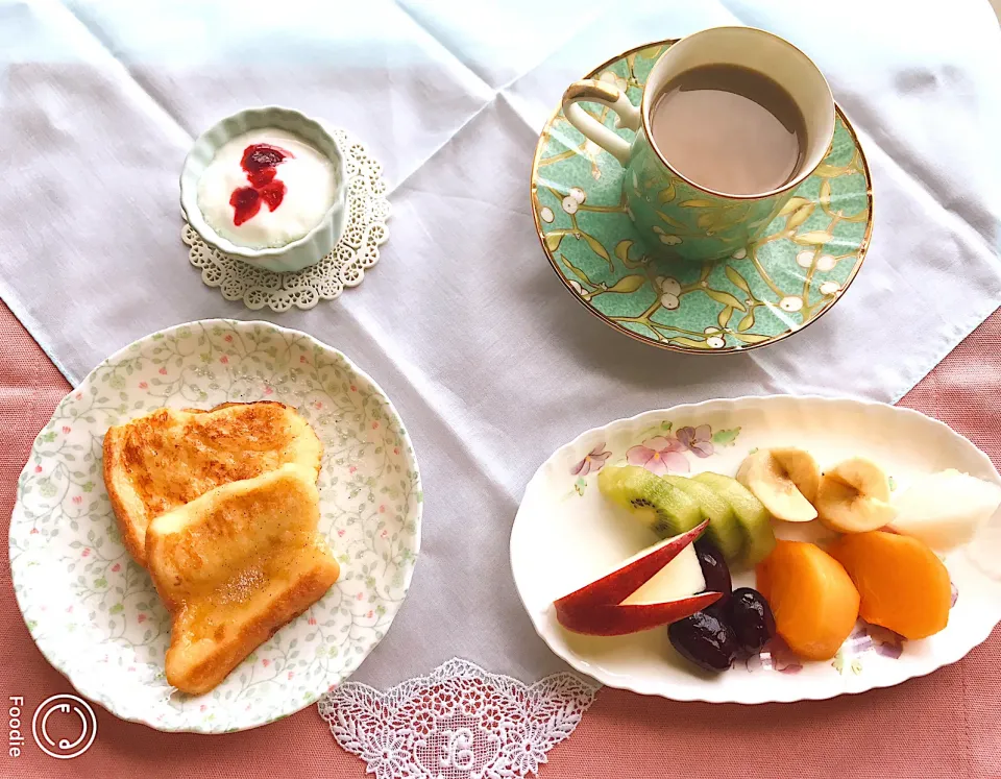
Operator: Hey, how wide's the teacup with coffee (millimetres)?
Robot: Something like 81 mm.
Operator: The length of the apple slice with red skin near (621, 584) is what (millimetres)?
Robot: 72 mm or so.
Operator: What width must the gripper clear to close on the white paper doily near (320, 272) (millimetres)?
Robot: Around 85 mm across.
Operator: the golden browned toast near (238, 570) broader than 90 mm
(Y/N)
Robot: N.
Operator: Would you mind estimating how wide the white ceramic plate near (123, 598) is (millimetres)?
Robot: Something like 179 mm.
